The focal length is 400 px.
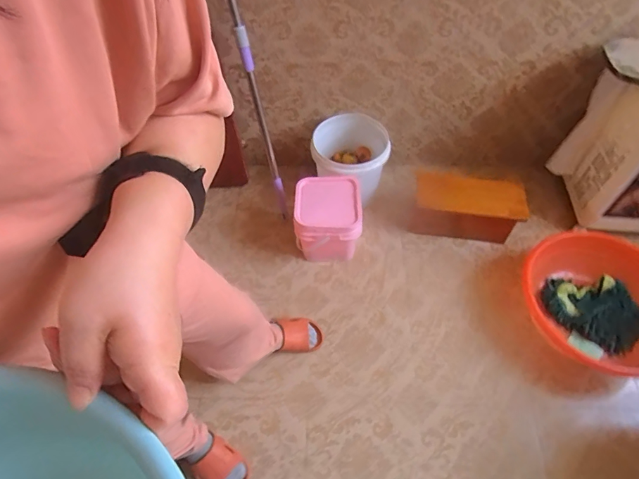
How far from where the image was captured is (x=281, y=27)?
1.191 metres

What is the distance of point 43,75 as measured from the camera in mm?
210

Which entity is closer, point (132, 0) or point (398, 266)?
point (132, 0)

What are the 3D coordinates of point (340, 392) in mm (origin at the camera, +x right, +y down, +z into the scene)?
(61, 431, 1127)

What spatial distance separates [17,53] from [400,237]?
1.307 meters

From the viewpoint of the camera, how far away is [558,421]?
1.065 meters

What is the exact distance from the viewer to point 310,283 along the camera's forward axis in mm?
1326

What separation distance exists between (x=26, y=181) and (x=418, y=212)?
1343 millimetres

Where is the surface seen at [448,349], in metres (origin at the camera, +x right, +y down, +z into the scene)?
(0.383, 0.327, 1.182)

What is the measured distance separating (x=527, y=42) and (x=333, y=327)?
103.7 centimetres

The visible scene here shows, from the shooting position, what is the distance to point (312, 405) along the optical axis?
1.105 m

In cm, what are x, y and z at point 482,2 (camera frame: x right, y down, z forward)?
(45.1, -65.6, 110.3)

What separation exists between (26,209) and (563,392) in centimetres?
128.5

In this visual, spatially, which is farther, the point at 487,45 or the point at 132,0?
the point at 487,45

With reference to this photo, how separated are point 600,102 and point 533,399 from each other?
906 millimetres

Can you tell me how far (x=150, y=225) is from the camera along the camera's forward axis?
246 millimetres

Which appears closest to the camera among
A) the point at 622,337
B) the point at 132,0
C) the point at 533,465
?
the point at 132,0

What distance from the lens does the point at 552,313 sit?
1228 millimetres

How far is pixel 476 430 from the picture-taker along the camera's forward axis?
1059mm

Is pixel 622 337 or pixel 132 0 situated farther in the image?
pixel 622 337

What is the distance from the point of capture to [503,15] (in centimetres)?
113.4

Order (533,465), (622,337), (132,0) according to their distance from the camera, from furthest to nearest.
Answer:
(622,337)
(533,465)
(132,0)

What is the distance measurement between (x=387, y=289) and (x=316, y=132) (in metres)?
0.622
